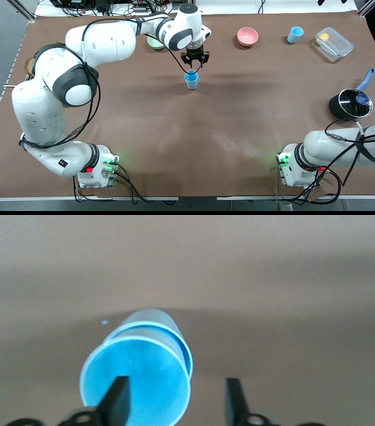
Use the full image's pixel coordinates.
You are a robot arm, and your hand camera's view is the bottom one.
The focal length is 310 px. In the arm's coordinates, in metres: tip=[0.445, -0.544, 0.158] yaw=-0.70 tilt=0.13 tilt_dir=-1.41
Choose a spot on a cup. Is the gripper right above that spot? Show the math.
Cup: pixel (138, 387)
Spot straight below the gripper: (173, 346)
Gap right in the picture ≈ -0.032 m
Gap up in the picture ≈ -0.043 m
Picture right, in the arm's axes = (cos(yaw), sin(yaw)) = (cos(-0.70), sin(-0.70)) = (0.765, -0.644)
Picture up, in the arm's axes = (-sin(yaw), cos(yaw)) = (0.644, 0.765)
Move = gap right × picture right + gap up × picture up = -0.032 × (0.765, -0.644) + (-0.043) × (0.644, 0.765) = (-0.052, -0.012) m
Target = tip + move = (0.445, -0.544) + (-0.052, -0.012) = (0.393, -0.556) m
Distance to move = √((-0.052)² + (-0.012)²) = 0.053 m
Lined up (within 0.02 m)? 0.053 ≥ 0.02, so no
